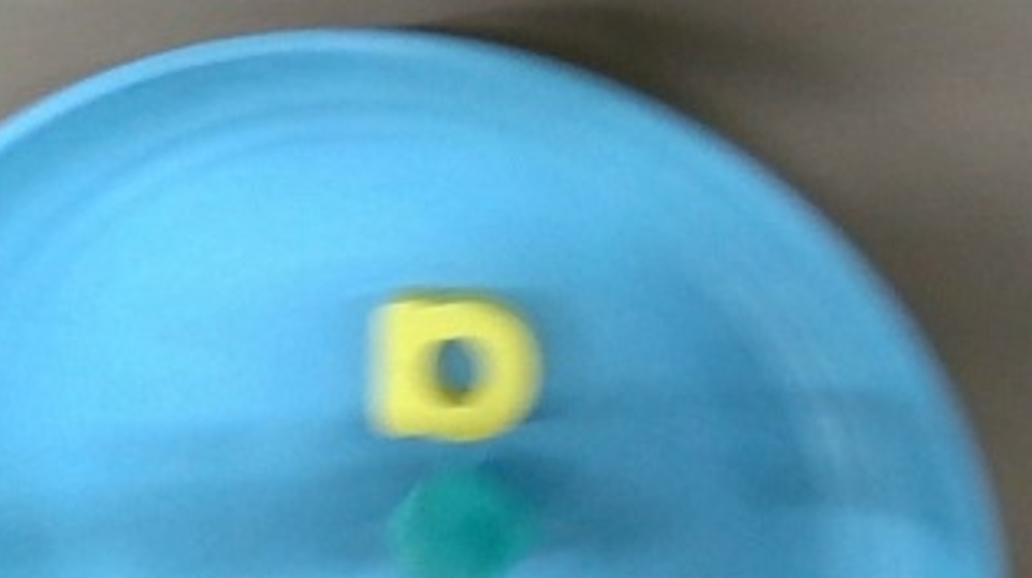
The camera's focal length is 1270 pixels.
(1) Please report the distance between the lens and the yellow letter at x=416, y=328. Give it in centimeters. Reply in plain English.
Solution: In camera coordinates, the yellow letter at x=416, y=328 has a depth of 20.3 centimeters.
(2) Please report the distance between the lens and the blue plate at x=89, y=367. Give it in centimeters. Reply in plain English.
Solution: In camera coordinates, the blue plate at x=89, y=367 has a depth of 21.6 centimeters.
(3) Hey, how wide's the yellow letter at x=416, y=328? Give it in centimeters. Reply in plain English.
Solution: The yellow letter at x=416, y=328 has a width of 2.7 centimeters.
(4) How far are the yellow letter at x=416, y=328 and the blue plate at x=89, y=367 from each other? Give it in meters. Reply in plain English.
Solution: A straight line from the yellow letter at x=416, y=328 to the blue plate at x=89, y=367 would be 0.059 meters long.
